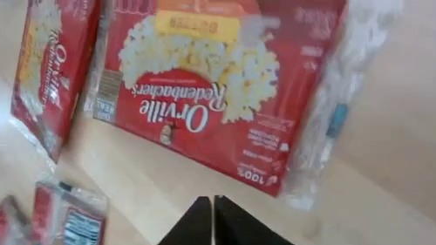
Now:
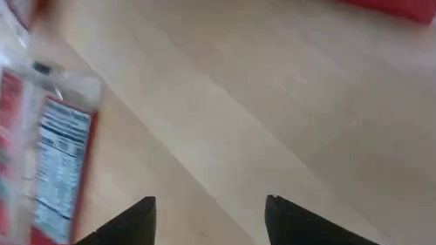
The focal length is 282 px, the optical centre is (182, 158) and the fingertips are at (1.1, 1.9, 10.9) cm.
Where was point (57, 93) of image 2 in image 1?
[77, 206]
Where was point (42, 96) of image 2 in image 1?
[66, 207]
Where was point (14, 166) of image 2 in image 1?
out of view
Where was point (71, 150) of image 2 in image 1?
out of view
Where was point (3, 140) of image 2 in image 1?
[39, 236]
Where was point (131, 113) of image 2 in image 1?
[128, 223]
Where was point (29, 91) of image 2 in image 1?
[57, 202]
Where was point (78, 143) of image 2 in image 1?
[93, 241]
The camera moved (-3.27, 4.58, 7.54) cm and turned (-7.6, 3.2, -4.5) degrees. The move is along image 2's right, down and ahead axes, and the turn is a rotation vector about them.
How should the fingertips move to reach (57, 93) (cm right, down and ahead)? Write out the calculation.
Match in image 1: (77, 206)
Lens distortion: small
Without the rotation = (77, 206) rotated by (7.6, -3.2, 4.5) degrees = (58, 160)
Shift in y = 160 - 93 = 67 px
Pixels from centre = 160 - 158 = 2 px
Depth = (focal length * move down - pixels from centre * move ahead) / shift = (282 * 4.58 - 2 * 7.54) / 67 = (1291.56 - 15.08) / 67 = 1276.48 / 67 = 19.1 cm
Right of the camera = (x - centre x) * depth / focal length = (57 - 182) * 19.1 / 282 = -8.5 cm
Down from the camera = (y - centre y) * depth / focal length = (93 - 158) * 19.1 / 282 = -4.4 cm
From the fingertips = (right, down, depth) - fingertips = (-8.5, -4.4, 19.1) - (1.1, 1.9, 10.9) = (-9.6, -6.3, 8.2) cm
If I closed now, would that point be between the fingertips? no
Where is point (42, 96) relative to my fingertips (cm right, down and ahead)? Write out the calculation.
Match in image 1: (66, 207)
Lens distortion: small
Without the rotation = (66, 207) rotated by (7.6, -3.2, 4.5) degrees = (47, 160)
Shift in y = 160 - 96 = 64 px
Pixels from centre = 160 - 158 = 2 px
Depth = (focal length * move down - pixels from centre * move ahead) / shift = (282 * 4.58 - 2 * 7.54) / 64 = (1291.56 - 15.08) / 64 = 1276.48 / 64 = 19.9 cm
Right of the camera = (x - centre x) * depth / focal length = (42 - 182) * 19.9 / 282 = -9.9 cm
Down from the camera = (y - centre y) * depth / focal length = (96 - 158) * 19.9 / 282 = -4.4 cm
From the fingertips = (right, down, depth) - fingertips = (-9.9, -4.4, 19.9) - (1.1, 1.9, 10.9) = (-11.0, -6.3, 9.0) cm
If I closed now, would that point be between the fingertips? no
